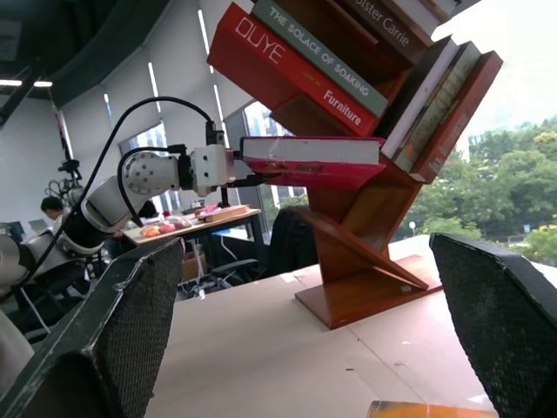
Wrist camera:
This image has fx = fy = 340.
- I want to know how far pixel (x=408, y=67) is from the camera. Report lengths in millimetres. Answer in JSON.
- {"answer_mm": 457}
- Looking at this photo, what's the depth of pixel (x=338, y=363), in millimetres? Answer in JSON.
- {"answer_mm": 396}
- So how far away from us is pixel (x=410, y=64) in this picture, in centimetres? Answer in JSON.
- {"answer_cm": 45.2}
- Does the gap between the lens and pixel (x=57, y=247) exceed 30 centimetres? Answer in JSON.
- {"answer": true}
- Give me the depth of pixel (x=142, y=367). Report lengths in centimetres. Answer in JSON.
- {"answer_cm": 6.9}
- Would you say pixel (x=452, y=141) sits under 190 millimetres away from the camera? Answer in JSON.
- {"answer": false}
